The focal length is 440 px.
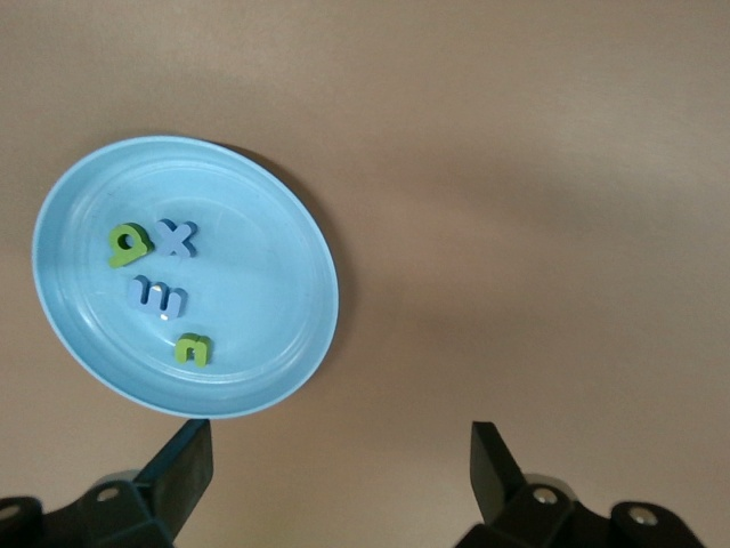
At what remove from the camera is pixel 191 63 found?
0.858ft

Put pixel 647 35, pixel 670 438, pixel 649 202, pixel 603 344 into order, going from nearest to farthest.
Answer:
pixel 647 35, pixel 649 202, pixel 603 344, pixel 670 438

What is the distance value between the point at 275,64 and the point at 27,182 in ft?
0.60

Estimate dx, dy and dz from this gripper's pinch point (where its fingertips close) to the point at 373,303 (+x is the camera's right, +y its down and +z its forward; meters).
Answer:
(0.014, -0.045, 0.152)

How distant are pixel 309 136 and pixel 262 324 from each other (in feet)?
0.44

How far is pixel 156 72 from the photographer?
0.26 metres

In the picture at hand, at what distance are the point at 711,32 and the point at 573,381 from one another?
0.789ft

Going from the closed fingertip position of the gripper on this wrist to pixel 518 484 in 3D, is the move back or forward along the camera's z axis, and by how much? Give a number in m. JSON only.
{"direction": "back", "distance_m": 0.050}

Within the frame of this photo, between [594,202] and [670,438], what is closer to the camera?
[594,202]

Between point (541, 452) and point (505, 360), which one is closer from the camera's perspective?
point (505, 360)

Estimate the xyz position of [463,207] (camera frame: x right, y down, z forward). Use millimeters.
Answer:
(62, -47, 291)

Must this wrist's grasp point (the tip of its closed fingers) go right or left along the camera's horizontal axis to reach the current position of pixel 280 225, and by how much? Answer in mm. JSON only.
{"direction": "left", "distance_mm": 48}

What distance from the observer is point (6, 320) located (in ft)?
1.07

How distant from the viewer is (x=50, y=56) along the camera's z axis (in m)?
0.26

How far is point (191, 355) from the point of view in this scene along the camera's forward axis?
330 mm

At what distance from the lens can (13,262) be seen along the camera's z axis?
310 millimetres

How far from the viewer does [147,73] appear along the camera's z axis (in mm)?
264

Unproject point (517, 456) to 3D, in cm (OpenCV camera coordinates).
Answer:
(12.4, 14.8, 36.8)

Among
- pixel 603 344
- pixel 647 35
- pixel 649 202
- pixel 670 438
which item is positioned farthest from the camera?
pixel 670 438

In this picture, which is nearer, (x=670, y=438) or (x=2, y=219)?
(x=2, y=219)

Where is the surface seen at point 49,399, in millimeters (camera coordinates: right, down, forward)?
(-257, 97, 354)

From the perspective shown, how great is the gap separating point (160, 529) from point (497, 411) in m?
0.31

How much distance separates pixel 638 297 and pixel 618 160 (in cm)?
10.1

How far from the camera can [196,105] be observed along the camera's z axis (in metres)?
0.27

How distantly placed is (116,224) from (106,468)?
0.23 m

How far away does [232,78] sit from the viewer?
26.4 cm

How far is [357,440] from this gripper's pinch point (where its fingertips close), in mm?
211
